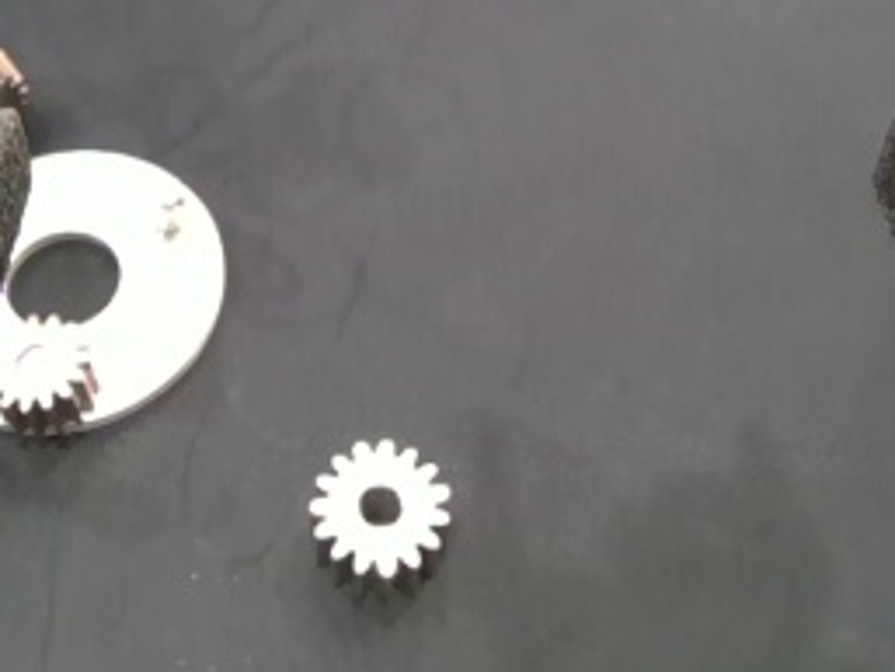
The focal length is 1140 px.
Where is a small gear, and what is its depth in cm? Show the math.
Position in the image: (377, 510)
Edges: (381, 443), (381, 583)
Apparent span = 583 - 443 = 140 px
Real span ~ 4.9 cm
Distance = focal length * real span / apparent span = 1140 * 4.9 / 140 = 39.9 cm
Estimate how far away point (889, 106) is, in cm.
55.5
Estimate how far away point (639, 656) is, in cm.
40.8
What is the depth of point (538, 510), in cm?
43.9
